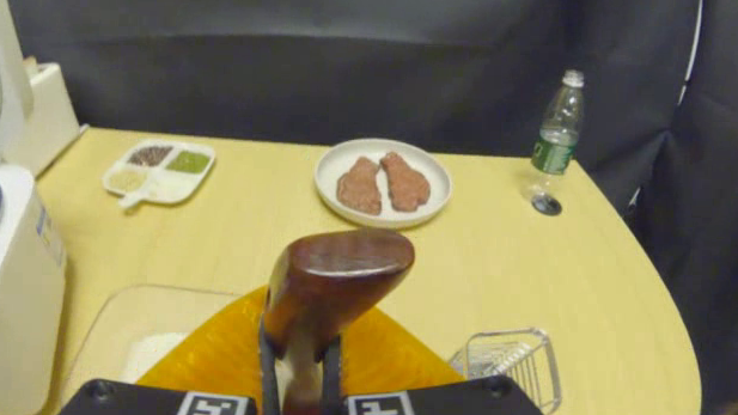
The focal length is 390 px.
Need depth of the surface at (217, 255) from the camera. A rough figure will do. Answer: 17in
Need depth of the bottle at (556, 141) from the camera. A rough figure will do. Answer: 21in
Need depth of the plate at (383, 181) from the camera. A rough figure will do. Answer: 23in
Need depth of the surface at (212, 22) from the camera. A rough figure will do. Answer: 23in
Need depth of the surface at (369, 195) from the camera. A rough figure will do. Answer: 22in
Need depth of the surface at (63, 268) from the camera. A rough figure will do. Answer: 12in
